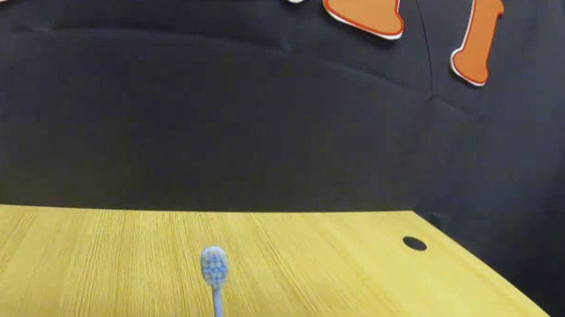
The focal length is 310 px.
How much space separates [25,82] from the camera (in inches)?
12.37

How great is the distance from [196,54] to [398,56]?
1.246 ft

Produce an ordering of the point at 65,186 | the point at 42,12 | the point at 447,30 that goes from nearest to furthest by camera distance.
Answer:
1. the point at 42,12
2. the point at 65,186
3. the point at 447,30

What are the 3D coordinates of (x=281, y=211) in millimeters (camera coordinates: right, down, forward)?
(-1, 118, 585)

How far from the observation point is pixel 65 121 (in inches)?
14.41

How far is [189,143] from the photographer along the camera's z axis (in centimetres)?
45.8

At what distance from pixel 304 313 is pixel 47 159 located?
1.529 ft

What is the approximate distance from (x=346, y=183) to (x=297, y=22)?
1.200 feet

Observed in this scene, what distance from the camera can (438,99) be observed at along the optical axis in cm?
62.2

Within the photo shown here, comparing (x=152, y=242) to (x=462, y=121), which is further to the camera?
(x=462, y=121)

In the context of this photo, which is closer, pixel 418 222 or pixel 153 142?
pixel 153 142

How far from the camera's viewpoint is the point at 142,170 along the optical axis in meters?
0.449

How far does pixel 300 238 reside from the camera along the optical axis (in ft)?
1.677

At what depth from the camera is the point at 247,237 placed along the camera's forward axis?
479 mm

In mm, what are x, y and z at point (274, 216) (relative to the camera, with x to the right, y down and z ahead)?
(-14, 127, 574)

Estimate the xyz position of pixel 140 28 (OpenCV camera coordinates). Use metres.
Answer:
(-0.191, -0.220, 0.359)

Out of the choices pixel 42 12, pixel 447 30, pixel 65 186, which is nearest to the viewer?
pixel 42 12

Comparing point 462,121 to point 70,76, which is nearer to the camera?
point 70,76

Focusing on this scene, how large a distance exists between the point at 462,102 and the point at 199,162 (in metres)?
0.649

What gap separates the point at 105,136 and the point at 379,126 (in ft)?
1.638

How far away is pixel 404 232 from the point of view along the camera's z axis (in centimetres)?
63.6

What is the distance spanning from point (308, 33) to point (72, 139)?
420 millimetres

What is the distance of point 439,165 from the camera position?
0.713m
